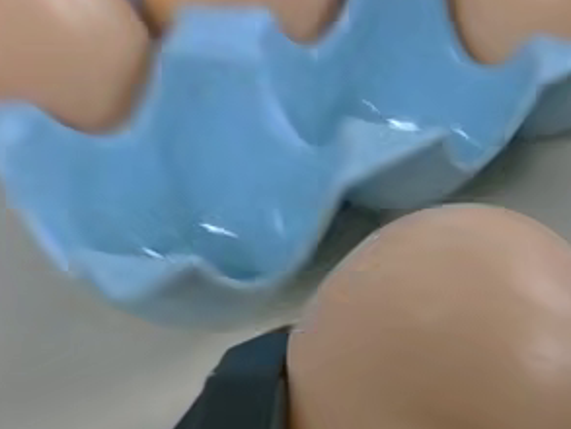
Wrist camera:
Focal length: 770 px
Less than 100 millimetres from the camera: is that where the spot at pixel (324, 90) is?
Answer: no
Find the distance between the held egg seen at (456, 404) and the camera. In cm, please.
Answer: 7.1 centimetres
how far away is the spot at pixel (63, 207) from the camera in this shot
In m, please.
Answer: 0.137 metres
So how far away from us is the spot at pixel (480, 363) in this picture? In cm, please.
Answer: 7.1 centimetres
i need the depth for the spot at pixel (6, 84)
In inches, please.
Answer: 5.7 inches
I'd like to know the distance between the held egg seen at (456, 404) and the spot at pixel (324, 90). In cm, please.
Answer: 11.1 centimetres
